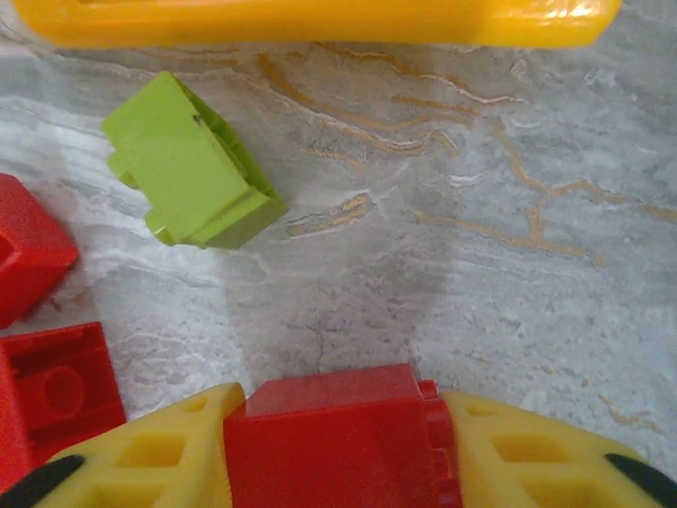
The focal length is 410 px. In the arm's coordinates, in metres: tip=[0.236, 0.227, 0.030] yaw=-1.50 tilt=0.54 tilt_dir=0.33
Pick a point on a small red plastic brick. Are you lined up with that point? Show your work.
Small red plastic brick: pixel (339, 429)
Spot straight below the gripper: (344, 410)
Offset right in the picture ≈ 0.002 m
Offset up in the picture ≈ 0.003 m
Picture right, in the arm's axes = (cos(yaw), sin(yaw)) = (cos(-1.50), sin(-1.50)) = (0.071, -0.997)
Picture up, in the arm's axes = (-sin(yaw), cos(yaw)) = (0.997, 0.071)
Move = offset right * picture right + offset up * picture up = 0.002 * (0.071, -0.997) + 0.003 * (0.997, 0.071) = (0.003, -0.002) m
Target = tip + move = (0.236, 0.227) + (0.003, -0.002) = (0.239, 0.225) m
Distance to move = sqrt(0.003^2 + (-0.002)^2) = 0.004 m
Lined up (within 0.02 m)? 0.004 < 0.02, so yes
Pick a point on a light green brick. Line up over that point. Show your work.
Light green brick: pixel (191, 170)
Spot straight below the gripper: (344, 410)
Offset right in the picture ≈ -0.027 m
Offset up in the picture ≈ 0.052 m
Picture right, in the arm's axes = (cos(yaw), sin(yaw)) = (cos(-1.50), sin(-1.50)) = (0.071, -0.997)
Picture up, in the arm's axes = (-sin(yaw), cos(yaw)) = (0.997, 0.071)
Move = offset right * picture right + offset up * picture up = -0.027 * (0.071, -0.997) + 0.052 * (0.997, 0.071) = (0.050, 0.031) m
Target = tip + move = (0.236, 0.227) + (0.050, 0.031) = (0.286, 0.258) m
Distance to move = sqrt(0.050^2 + 0.031^2) = 0.059 m
Lined up to begin with (within 0.02 m)? 0.059 >= 0.02, so no
